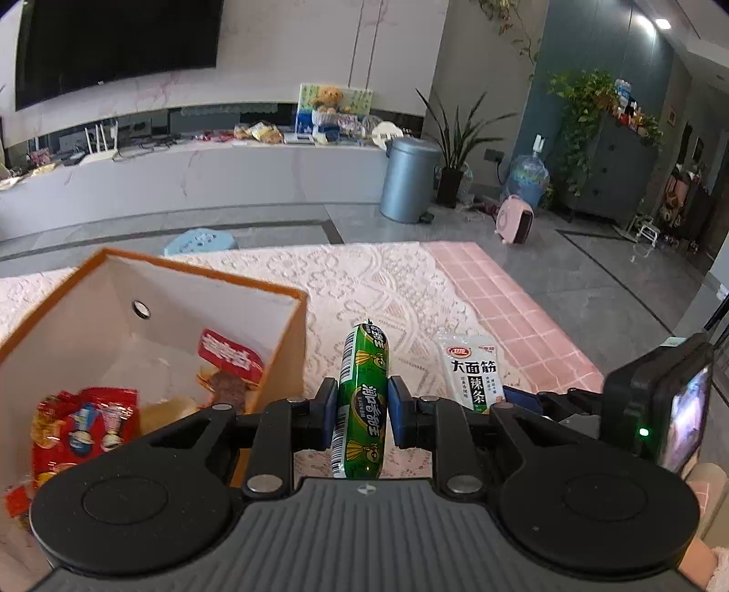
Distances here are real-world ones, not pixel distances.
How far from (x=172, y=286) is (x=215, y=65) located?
1.509m

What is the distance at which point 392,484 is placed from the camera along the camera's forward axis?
0.202 ft

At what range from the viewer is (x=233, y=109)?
1.455 meters

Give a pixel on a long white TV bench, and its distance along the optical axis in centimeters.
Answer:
[191,173], 133.5 centimeters

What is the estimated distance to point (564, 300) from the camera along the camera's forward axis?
1.322 m

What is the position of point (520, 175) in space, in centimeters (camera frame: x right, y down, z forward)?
(104.7, -87.3, 201.7)

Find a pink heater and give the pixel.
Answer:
(515, 218)

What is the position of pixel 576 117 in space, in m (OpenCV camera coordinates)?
(1.525, -1.356, 1.836)

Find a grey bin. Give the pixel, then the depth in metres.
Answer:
[410,180], 1.509 metres

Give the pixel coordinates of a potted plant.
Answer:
(455, 145)

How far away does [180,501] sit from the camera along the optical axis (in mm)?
49

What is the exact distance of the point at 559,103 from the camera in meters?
1.852

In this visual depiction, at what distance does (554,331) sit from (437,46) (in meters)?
1.822

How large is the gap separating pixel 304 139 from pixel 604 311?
1.666 metres

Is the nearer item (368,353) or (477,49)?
(368,353)

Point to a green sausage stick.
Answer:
(362, 400)

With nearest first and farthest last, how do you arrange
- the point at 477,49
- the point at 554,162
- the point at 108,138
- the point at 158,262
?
the point at 158,262 < the point at 108,138 < the point at 477,49 < the point at 554,162

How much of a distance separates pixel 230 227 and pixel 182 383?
4.007 feet

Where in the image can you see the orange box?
(291, 346)

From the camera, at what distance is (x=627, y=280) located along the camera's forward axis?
1.673m

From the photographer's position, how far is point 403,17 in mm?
1324

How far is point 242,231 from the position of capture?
4.406ft

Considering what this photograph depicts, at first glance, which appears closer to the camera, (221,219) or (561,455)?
(561,455)
